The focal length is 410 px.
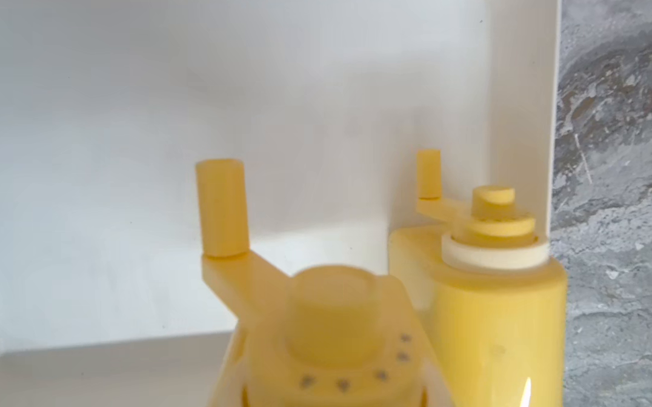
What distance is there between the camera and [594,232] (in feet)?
0.698

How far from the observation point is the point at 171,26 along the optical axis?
0.183 m

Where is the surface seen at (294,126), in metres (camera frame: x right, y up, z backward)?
(-0.015, 0.033, -0.192)

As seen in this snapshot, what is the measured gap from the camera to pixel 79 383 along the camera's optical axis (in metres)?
0.200

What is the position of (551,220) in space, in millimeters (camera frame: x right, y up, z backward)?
(118, -9, -210)

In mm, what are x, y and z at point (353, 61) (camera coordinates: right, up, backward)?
(13, 60, -189)

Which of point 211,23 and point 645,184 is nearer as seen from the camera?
point 211,23

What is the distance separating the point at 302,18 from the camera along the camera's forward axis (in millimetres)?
185

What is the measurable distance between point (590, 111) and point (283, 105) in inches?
5.96

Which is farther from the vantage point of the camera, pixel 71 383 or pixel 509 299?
pixel 71 383

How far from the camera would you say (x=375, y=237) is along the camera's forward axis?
0.666 feet

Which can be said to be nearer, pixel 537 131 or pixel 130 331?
pixel 537 131

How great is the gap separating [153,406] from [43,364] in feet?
0.216

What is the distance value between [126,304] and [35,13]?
0.417 feet

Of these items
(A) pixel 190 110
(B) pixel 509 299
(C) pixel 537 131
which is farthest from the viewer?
(A) pixel 190 110

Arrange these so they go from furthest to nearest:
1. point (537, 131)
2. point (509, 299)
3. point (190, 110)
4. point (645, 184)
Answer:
point (645, 184) → point (190, 110) → point (537, 131) → point (509, 299)

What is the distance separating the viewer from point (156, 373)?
0.663 ft

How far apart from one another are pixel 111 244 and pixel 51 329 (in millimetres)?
53

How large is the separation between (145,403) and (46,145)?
120mm

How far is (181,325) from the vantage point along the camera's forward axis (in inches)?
8.12

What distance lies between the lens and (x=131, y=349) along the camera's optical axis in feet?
0.676

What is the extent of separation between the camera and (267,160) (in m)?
0.194

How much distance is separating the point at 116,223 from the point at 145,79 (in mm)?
64
